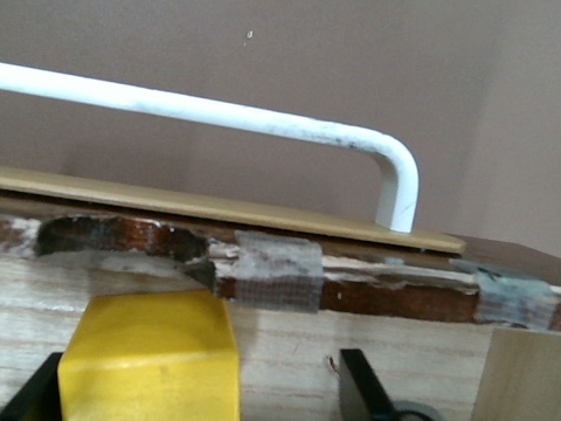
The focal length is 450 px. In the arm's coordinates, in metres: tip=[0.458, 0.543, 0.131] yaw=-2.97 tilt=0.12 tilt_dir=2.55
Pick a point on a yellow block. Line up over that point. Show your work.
Yellow block: at (150, 370)
Spot straight below the gripper: (208, 358)
Offset right in the picture ≈ -0.017 m
Offset up in the picture ≈ 0.021 m (measured parallel to the ground, though from here the point appears below the landing spot)
Picture right, in the arm's axes = (cos(yaw), sin(yaw)) = (cos(-2.97), sin(-2.97)) = (-0.985, -0.171)
Picture up, in the arm's axes = (-sin(yaw), cos(yaw)) = (0.171, -0.985)
Move = offset right × picture right + offset up × picture up = -0.017 × (-0.985, -0.171) + 0.021 × (0.171, -0.985) = (0.020, -0.018) m
Target = tip + move = (0.458, 0.543) + (0.020, -0.018) = (0.478, 0.525) m
Distance to move = √(0.020² + (-0.018)²) = 0.027 m
Already lined up (within 0.02 m)? 0.027 ≥ 0.02, so no
